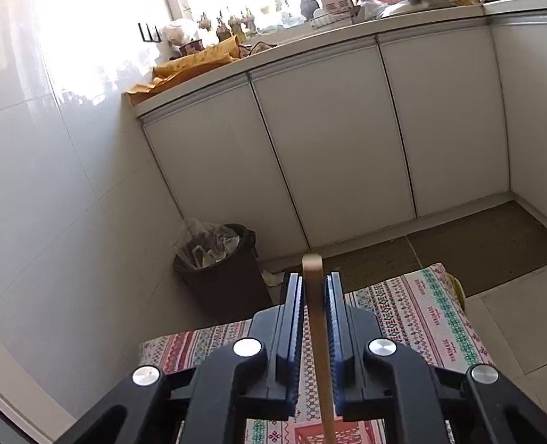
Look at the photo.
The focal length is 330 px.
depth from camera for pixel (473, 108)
0.880 m
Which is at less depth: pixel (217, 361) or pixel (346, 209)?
pixel (217, 361)
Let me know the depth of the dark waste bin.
0.929 m
